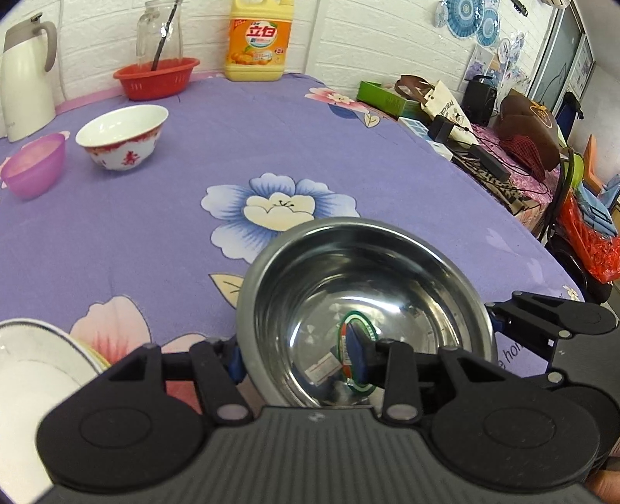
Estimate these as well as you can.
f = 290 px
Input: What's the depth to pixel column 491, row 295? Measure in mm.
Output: 234 millimeters.
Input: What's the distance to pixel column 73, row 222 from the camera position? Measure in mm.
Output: 196 millimeters.
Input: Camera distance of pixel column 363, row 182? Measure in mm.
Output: 318 millimeters.
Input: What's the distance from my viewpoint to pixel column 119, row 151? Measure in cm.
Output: 21.9 centimeters.
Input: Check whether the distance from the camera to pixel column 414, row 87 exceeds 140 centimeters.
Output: No.
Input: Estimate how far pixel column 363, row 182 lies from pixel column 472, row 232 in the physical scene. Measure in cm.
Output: 13.9 centimeters.
